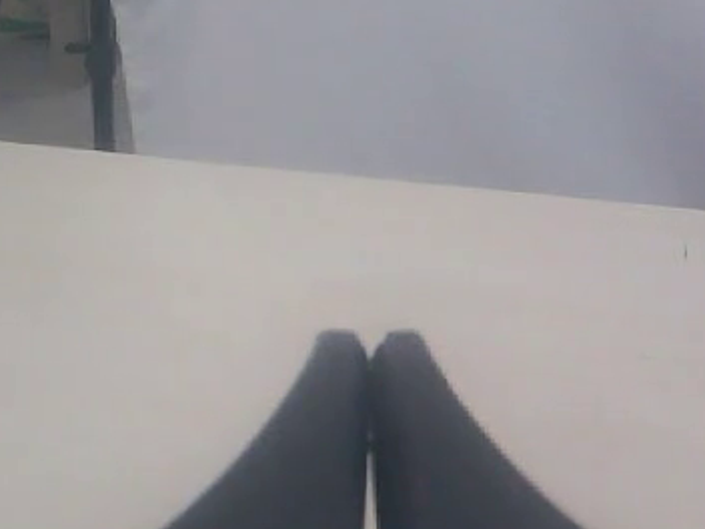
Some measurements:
[INFO] the surface at x=189, y=135 distance from viewpoint (mm): 812
[INFO] range to the surface at x=179, y=19 (mm): 765
[INFO] the surface at x=179, y=19 ↔ the surface at x=215, y=463 distance (mm): 452
[INFO] direct distance the surface at x=507, y=141–the surface at x=267, y=277 (mm): 320
[INFO] the surface at x=507, y=141 camera range (mm): 798
[INFO] straight-line distance the surface at x=95, y=365 to the surface at x=329, y=29 (mm): 387
[INFO] the surface at x=215, y=463 z distance from camera (mm): 413
